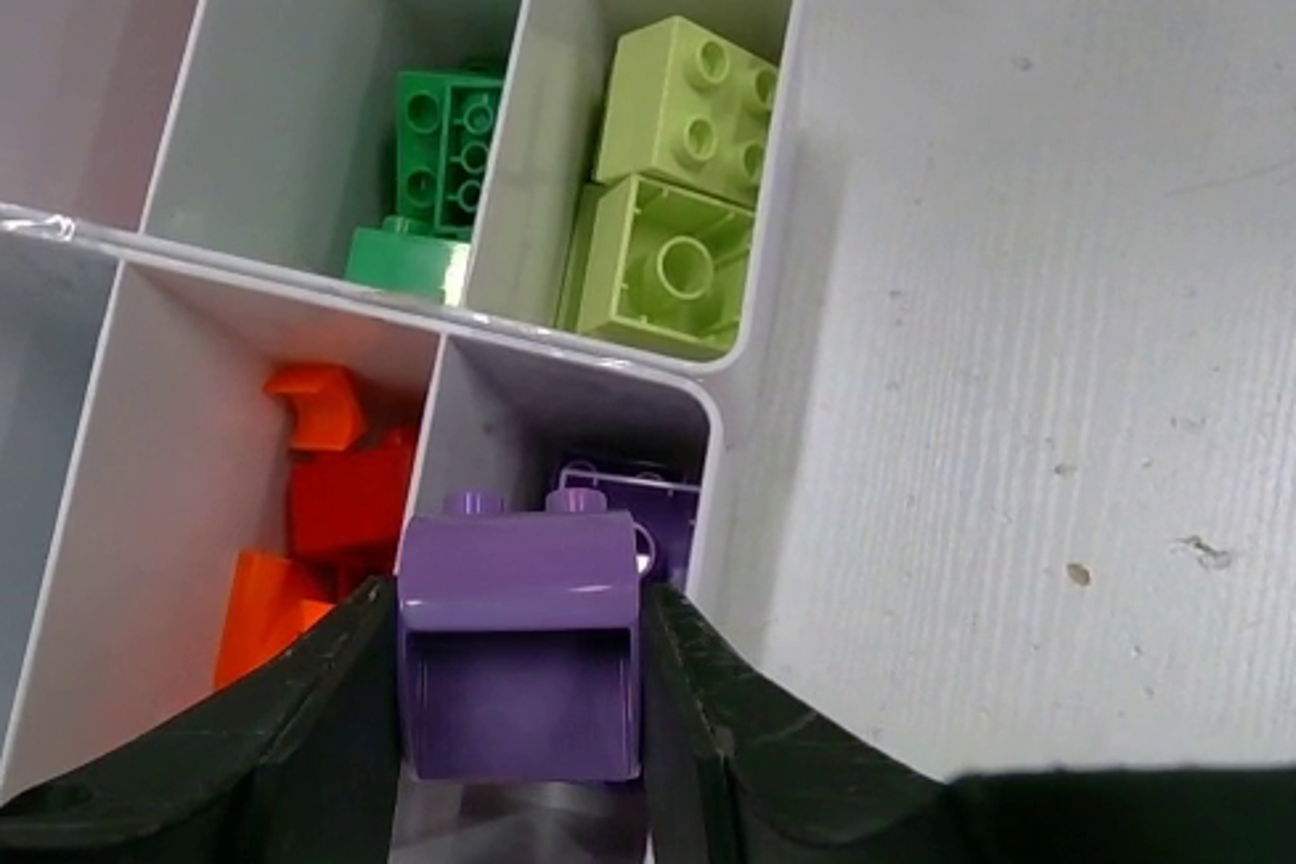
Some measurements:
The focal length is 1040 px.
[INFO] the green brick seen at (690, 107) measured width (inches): 1.4
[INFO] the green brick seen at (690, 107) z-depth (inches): 8.2
